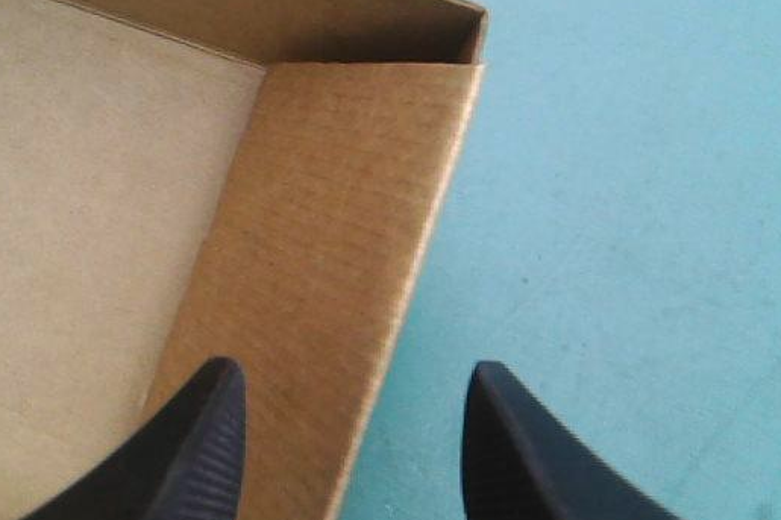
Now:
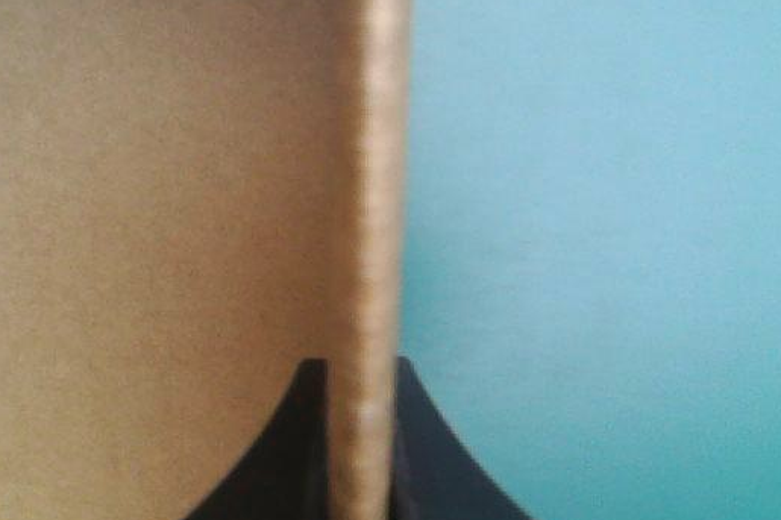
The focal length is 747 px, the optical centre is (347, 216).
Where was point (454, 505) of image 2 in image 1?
on the gripper
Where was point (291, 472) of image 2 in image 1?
on the gripper
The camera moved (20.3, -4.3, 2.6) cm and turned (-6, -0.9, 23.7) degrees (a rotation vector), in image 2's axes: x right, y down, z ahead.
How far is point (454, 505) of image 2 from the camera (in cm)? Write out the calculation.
Same point in image 1: it moves with the camera, so can't triangulate
Depth by eye ≈ 7.8 cm
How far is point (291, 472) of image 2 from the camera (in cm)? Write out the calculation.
Same point in image 1: it moves with the camera, so can't triangulate
Depth by eye ≈ 8.4 cm
